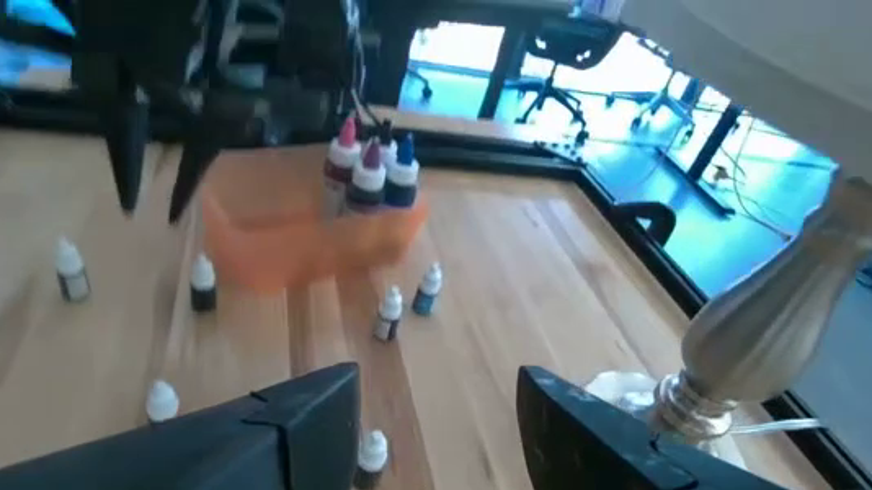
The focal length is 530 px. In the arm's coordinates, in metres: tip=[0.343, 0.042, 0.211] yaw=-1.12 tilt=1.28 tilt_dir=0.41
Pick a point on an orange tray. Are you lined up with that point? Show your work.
Orange tray: pixel (278, 247)
Spot straight below the gripper: below the picture
Offset right in the picture ~ -0.085 m
Offset up in the picture ~ 0.288 m
Picture right, in the arm's axes = (cos(yaw), sin(yaw)) = (cos(-1.12), sin(-1.12)) = (0.436, -0.900)
Picture up, in the arm's axes = (-sin(yaw), cos(yaw)) = (0.900, 0.436)
Move = offset right * picture right + offset up * picture up = -0.085 * (0.436, -0.900) + 0.288 * (0.900, 0.436) = (0.222, 0.202) m
Target = tip + move = (0.343, 0.042) + (0.222, 0.202) = (0.565, 0.244) m
Distance to move = sqrt(0.222**2 + 0.202**2) = 0.300 m
Lined up (within 0.02 m)? 0.300 >= 0.02, so no
